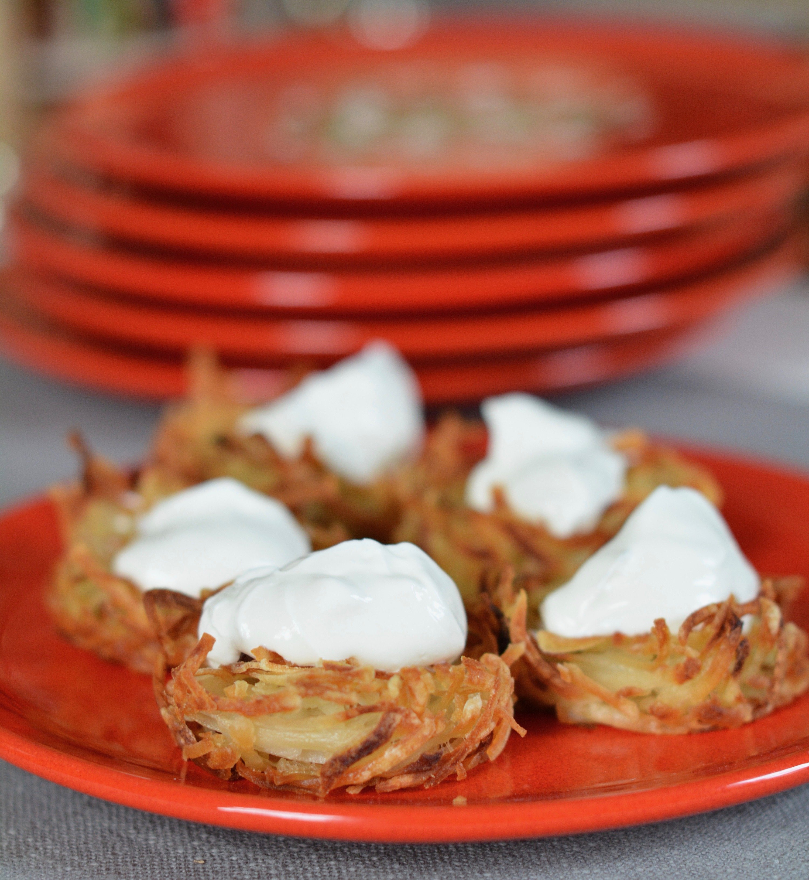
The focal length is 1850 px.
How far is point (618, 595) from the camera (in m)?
0.366
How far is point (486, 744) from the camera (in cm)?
34.4
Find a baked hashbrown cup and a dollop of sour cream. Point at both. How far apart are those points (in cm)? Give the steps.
Baked hashbrown cup: pixel (324, 714), depth ≈ 34.3 cm
Dollop of sour cream: pixel (341, 610), depth ≈ 34.4 cm
Offset across the image ≈ 1.9 cm
Depth offset = 34.4 - 34.3 = 0.1 cm
Straight-line distance = sqrt(offset across the image^2 + depth offset^2) = sqrt(1.9^2 + 0.1^2) = 1.9 cm
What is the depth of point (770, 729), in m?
0.356
